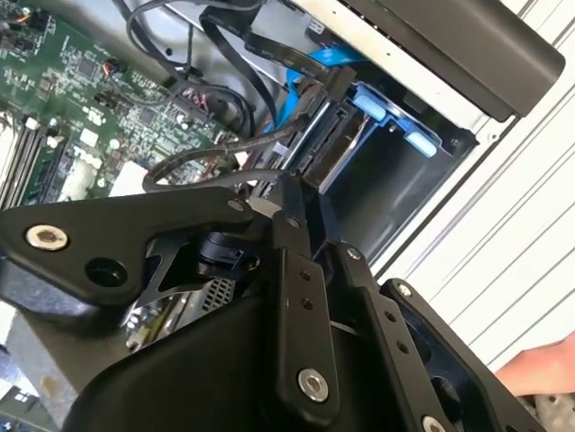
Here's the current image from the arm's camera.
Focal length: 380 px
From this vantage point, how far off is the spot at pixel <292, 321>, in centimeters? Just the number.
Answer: 7.7
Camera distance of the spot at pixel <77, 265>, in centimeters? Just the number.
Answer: 6.8
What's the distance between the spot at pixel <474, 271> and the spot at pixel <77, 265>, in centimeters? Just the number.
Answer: 39.0
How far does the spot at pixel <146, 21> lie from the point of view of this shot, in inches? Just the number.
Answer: 11.9
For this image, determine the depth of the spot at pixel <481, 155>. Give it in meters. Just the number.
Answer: 0.173
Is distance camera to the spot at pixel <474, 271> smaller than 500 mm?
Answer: yes
